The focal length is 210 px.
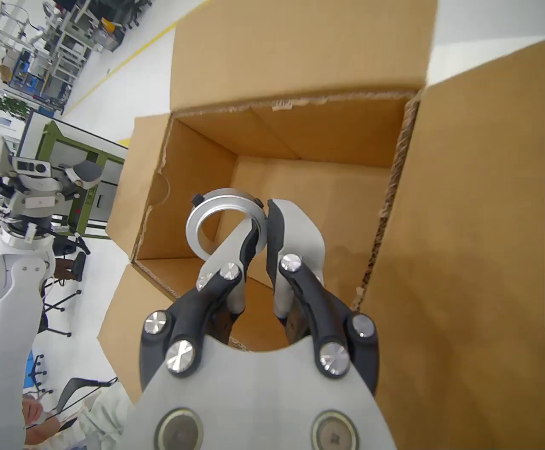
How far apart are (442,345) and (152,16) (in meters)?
4.22

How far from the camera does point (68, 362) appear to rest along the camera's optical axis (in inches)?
83.64

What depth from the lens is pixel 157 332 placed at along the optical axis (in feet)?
0.22

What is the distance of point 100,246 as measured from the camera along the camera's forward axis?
7.216 ft

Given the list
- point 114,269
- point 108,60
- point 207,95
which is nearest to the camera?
point 207,95

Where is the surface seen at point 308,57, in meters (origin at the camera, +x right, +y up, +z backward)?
(0.037, 0.131, -0.159)

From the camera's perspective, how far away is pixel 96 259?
2.20 meters

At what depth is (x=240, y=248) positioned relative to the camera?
104 mm

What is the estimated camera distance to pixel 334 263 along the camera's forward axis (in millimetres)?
289

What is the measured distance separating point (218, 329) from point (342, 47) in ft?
0.65

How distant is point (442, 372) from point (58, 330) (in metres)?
3.85

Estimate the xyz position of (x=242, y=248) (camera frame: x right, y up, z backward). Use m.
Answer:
(-0.011, -0.016, -0.105)

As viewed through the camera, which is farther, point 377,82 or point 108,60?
point 108,60

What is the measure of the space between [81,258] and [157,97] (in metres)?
2.08

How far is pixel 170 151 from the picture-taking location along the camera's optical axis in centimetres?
30.3

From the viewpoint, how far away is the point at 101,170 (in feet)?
1.19

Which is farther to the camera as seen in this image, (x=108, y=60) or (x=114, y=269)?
(x=108, y=60)

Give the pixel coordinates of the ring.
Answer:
[200,218]
